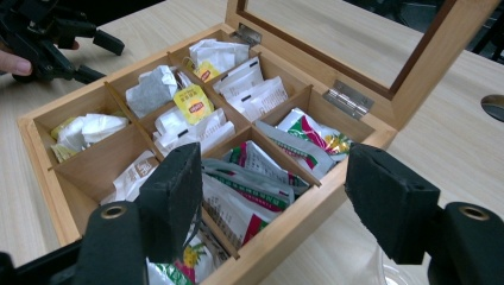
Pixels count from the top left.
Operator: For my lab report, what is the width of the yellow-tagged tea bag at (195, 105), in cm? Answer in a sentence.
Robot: The physical width of the yellow-tagged tea bag at (195, 105) comes out to 2.5 centimetres.
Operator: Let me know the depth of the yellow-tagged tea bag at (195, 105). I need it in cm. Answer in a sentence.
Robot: The depth of the yellow-tagged tea bag at (195, 105) is 23.3 centimetres.
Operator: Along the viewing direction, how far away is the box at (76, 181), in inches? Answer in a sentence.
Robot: The box at (76, 181) appears at a camera distance of 8.3 inches.
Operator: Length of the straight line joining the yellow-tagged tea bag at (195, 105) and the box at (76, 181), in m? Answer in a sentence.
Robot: Taking depth into account, the yellow-tagged tea bag at (195, 105) and the box at (76, 181) are 0.117 metres apart.
